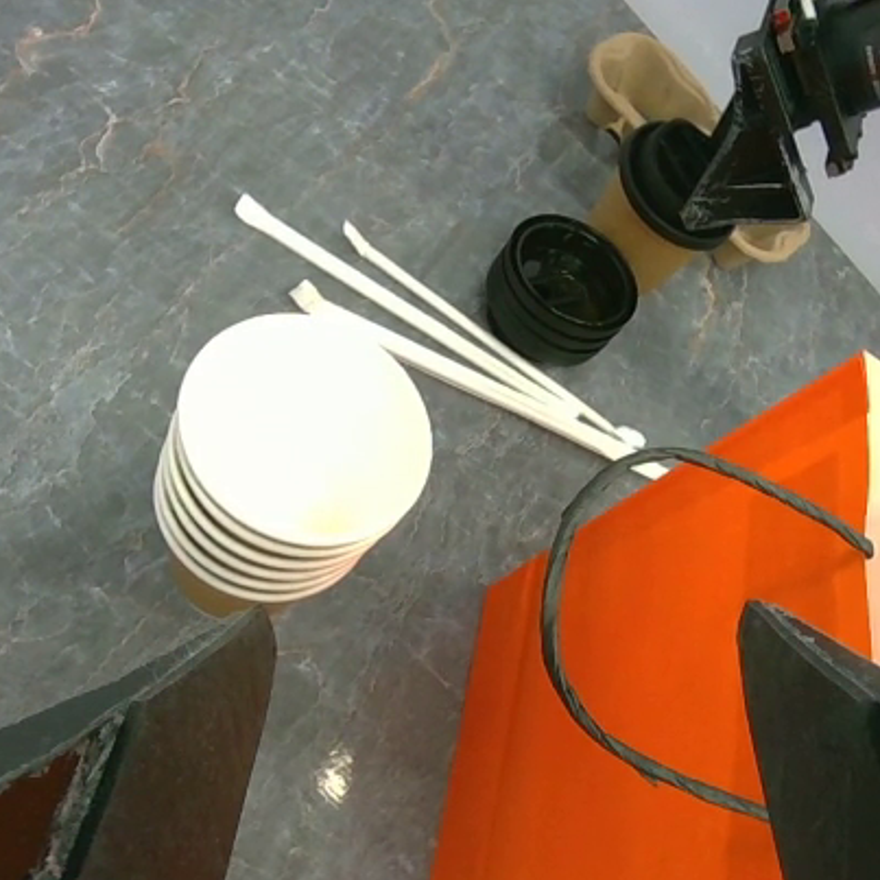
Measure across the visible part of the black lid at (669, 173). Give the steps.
Real size ≈ 7.7 cm
Opposite edges: (660, 123), (684, 247)
Size in pixels = √((684 - 660)² + (247 - 123)²) = 126 px
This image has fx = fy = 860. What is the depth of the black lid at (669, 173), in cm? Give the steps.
Distance = focal length × real size / size in pixels = 860 × 7.7 / 126 = 52.6 cm
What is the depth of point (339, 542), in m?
0.287
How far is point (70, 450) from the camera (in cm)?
41.2
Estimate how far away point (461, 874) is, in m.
0.380
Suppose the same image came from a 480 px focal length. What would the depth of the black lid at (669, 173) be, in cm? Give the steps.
Distance = focal length × real size / size in pixels = 480 × 7.7 / 126 = 29.3 cm
